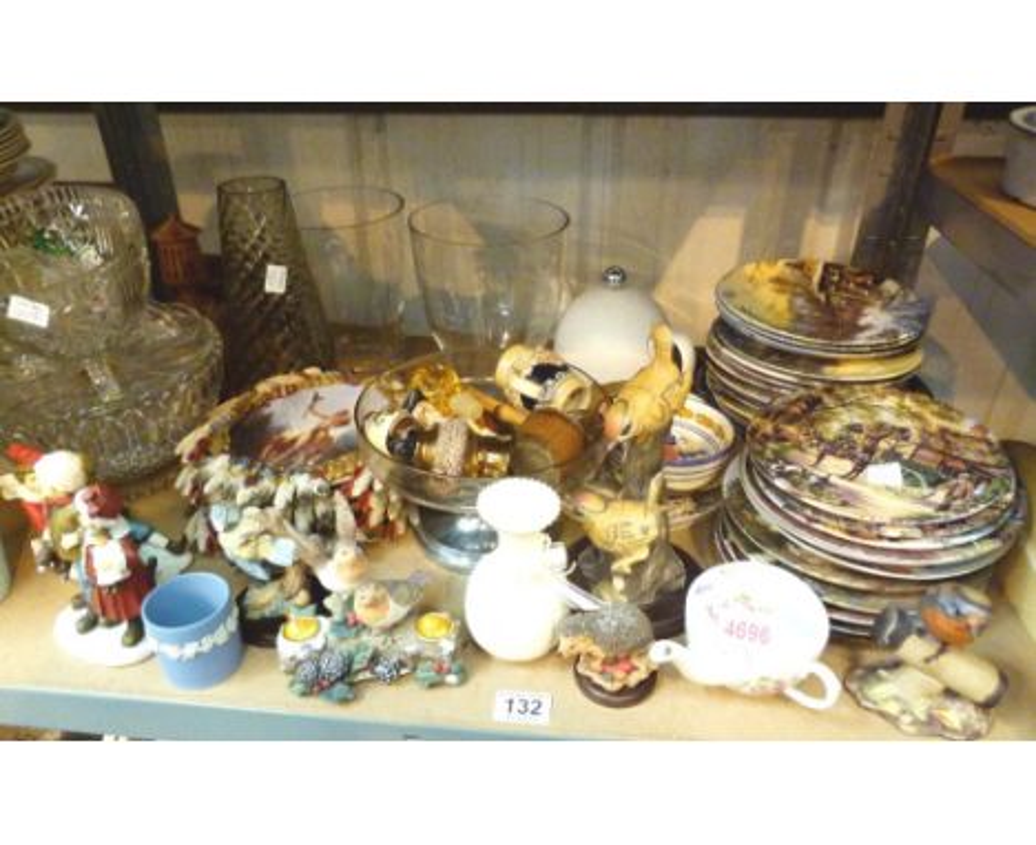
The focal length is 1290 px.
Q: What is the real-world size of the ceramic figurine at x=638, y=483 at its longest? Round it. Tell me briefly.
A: 21 centimetres end to end.
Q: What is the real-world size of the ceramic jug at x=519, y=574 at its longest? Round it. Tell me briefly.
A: 13 centimetres end to end.
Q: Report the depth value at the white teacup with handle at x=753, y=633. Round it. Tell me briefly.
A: Close to 90 centimetres.
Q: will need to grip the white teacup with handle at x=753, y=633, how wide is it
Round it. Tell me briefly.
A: Close to 9 centimetres.
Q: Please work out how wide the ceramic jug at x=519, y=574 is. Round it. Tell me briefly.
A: Approximately 6 centimetres.
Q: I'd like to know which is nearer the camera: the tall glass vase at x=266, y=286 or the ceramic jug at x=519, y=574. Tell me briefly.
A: The closer one is the ceramic jug.
